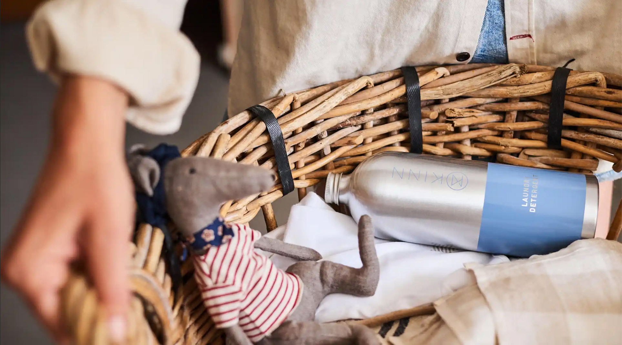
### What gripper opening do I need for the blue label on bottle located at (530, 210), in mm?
95 millimeters.

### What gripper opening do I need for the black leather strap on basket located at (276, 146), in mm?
11 millimeters.

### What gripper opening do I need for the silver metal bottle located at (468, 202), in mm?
81 millimeters.

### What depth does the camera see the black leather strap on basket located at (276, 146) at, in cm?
58.9 centimeters.

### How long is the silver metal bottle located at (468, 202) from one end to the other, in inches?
9.8 inches.

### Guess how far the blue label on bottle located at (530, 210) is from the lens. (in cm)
58.6 centimeters.

